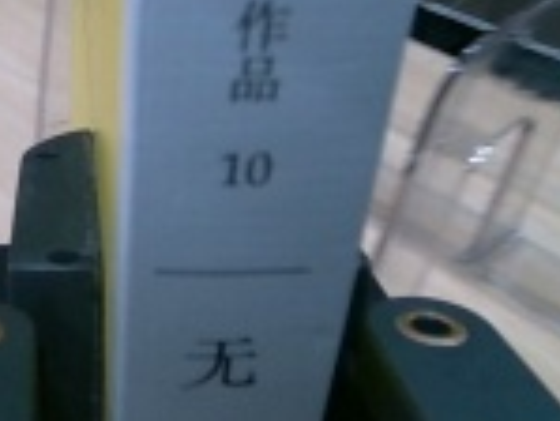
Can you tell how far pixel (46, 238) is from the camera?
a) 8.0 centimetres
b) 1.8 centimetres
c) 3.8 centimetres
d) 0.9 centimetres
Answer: a)
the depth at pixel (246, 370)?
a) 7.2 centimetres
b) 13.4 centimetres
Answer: a)
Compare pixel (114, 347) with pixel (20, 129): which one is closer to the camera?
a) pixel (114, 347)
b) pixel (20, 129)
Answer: a)
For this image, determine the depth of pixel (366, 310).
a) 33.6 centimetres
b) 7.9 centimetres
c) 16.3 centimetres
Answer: b)
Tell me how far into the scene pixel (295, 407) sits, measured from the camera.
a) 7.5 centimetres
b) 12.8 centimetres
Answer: a)
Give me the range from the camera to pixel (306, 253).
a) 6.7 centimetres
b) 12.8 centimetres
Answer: a)
